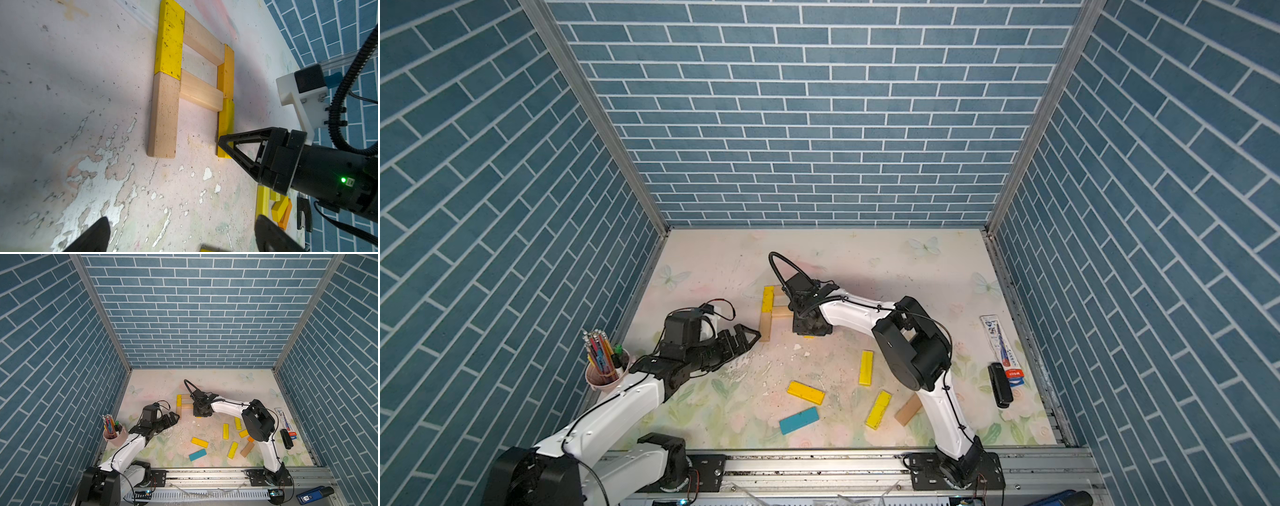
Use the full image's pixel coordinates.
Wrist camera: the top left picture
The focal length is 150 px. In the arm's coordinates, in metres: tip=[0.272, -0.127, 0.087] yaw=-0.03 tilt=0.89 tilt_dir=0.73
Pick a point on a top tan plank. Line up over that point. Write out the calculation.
Top tan plank: pixel (202, 40)
Spot straight below the gripper: (133, 192)
Error right in the image ≈ 0.089 m
Error up in the image ≈ 0.187 m
Image right, in the arm's axes = (cos(yaw), sin(yaw)) = (cos(-0.03), sin(-0.03)) = (1.000, -0.030)
Image up, in the arm's axes = (-sin(yaw), cos(yaw)) = (0.030, 1.000)
Move = error right × image right + error up × image up = 0.089 × (1.000, -0.030) + 0.187 × (0.030, 1.000) = (0.095, 0.184) m
Target = tip + move = (0.272, -0.127) + (0.095, 0.184) = (0.367, 0.057) m
Length of the move = √(0.095² + 0.184²) = 0.207 m
Lined up already (within 0.02 m)? 0.207 ≥ 0.02, so no
